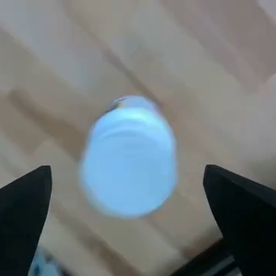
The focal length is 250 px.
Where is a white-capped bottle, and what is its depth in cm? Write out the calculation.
Pixel: (130, 166)
Opposite edges: (83, 156), (175, 156)
Size in the image = 175 - 83 = 92 px
Real size: about 4.2 cm
Depth = focal length * real size / size in the image = 250 * 4.2 / 92 = 11.4 cm
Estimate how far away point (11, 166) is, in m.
0.227
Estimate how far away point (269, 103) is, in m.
0.182
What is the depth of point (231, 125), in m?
0.190
